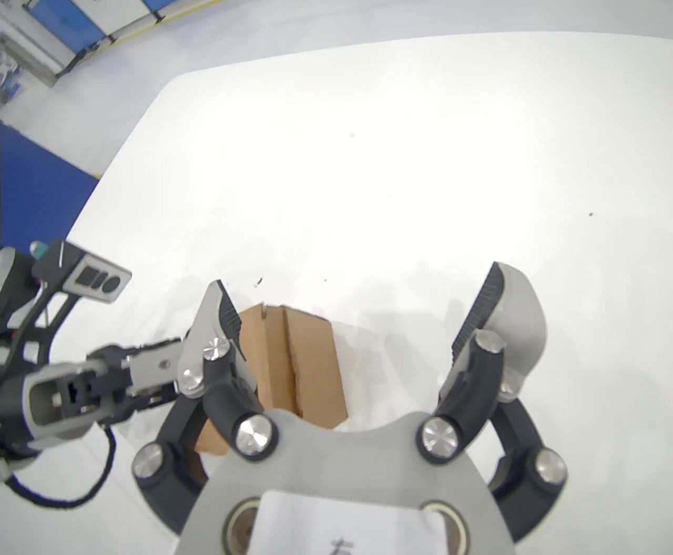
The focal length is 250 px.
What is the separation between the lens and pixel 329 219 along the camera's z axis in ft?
0.896

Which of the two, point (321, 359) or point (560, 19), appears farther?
point (560, 19)

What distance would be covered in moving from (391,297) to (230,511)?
0.192 meters

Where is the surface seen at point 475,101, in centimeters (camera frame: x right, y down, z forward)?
(14.3, -18.6, 27.2)

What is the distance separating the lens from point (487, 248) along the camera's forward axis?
0.712 feet

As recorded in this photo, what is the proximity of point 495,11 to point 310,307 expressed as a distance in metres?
1.971

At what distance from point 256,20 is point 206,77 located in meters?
2.387

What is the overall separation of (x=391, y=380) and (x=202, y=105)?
1.813 feet

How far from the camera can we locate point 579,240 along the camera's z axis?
198mm

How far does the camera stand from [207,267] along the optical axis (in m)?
0.299

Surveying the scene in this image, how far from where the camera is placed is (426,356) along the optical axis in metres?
0.201

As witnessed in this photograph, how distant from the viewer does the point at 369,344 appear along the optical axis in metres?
0.217

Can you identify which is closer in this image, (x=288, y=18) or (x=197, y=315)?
(x=197, y=315)

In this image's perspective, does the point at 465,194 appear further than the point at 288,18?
No

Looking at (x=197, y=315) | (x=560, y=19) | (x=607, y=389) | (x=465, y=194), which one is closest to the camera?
(x=197, y=315)

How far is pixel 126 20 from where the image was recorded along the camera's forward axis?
2915mm

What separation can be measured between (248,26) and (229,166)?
2636mm

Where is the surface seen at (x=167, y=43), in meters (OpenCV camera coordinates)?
(-1.947, -2.449, 2.459)

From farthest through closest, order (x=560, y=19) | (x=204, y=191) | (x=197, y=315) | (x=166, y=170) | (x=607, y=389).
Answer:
(x=560, y=19)
(x=166, y=170)
(x=204, y=191)
(x=607, y=389)
(x=197, y=315)

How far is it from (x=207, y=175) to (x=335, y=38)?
6.034ft

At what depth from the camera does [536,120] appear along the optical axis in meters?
0.244

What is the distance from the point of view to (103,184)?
18.00 inches

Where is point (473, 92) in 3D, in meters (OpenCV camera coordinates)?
(0.143, -0.200, 0.277)
